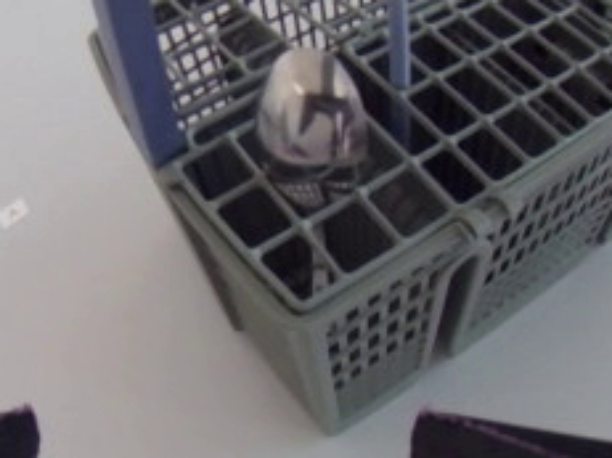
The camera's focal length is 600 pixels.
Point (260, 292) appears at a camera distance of 14.5 centimetres.
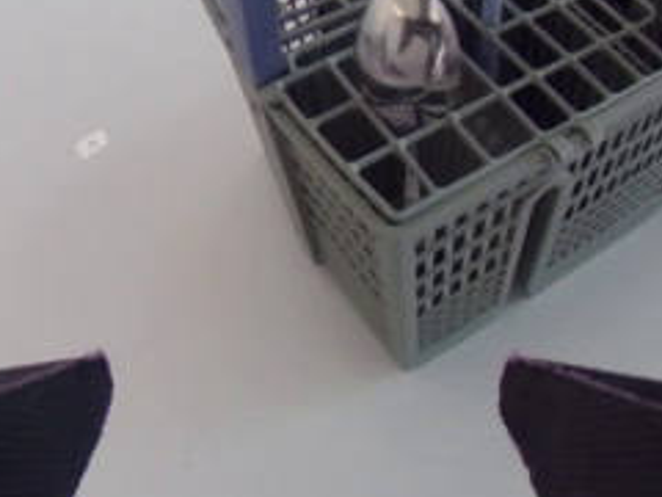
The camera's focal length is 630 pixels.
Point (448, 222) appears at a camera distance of 16.0 centimetres.
